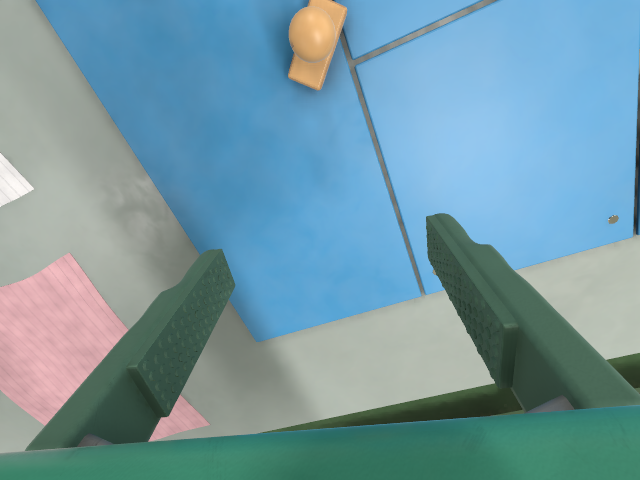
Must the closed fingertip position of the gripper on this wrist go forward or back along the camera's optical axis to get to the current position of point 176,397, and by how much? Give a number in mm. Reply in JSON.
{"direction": "back", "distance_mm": 48}

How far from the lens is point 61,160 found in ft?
1.05

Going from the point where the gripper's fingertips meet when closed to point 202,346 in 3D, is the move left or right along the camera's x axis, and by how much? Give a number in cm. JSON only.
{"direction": "left", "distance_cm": 4.6}

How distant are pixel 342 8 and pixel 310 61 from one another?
0.215 ft

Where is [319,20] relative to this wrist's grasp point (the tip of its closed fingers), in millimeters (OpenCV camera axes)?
(-2, -143, 46)

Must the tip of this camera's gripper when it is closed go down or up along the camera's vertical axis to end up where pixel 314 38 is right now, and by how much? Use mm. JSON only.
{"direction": "up", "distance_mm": 133}

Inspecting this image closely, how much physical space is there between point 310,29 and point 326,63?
2.47 inches

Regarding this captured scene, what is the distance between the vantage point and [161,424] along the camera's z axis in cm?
51.4

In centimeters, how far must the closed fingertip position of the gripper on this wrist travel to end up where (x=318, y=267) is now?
21.3

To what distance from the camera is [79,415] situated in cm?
7.1

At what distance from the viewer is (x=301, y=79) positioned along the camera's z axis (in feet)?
0.84

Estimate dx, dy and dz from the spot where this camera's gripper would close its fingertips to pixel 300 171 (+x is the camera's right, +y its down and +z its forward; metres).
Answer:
(-0.022, -0.074, 0.163)

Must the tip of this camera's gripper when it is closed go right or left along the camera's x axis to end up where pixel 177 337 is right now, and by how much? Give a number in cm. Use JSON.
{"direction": "left", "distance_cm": 5.0}

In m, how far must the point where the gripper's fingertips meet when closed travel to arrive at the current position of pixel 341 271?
0.22

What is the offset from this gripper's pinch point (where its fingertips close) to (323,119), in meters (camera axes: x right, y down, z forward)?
(0.001, -0.118, 0.140)

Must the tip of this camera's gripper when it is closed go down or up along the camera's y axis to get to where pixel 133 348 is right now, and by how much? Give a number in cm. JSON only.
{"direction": "down", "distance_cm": 2.6}

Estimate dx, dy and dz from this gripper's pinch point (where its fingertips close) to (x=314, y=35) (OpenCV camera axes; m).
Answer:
(-0.005, -0.134, 0.047)

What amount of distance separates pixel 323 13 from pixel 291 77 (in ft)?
0.23

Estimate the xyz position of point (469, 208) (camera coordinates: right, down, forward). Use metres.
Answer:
(0.155, -0.033, 0.317)

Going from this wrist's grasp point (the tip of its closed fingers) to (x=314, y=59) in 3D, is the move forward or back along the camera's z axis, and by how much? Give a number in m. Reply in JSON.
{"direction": "forward", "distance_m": 0.060}
